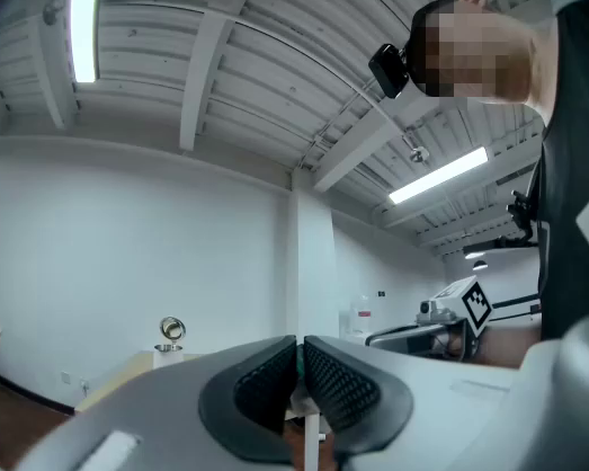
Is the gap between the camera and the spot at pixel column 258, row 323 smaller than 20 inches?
nope

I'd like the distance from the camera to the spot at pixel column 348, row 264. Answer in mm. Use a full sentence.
The spot at pixel column 348, row 264 sits 2180 millimeters from the camera.

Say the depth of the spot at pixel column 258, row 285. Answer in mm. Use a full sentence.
From the viewpoint of this photo, the spot at pixel column 258, row 285 is 1530 millimeters away.

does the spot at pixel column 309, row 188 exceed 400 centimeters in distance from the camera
nope

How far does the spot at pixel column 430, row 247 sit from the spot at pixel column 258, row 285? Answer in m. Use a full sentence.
Measured point to point, the spot at pixel column 258, row 285 and the spot at pixel column 430, row 247 are 4.718 meters apart.

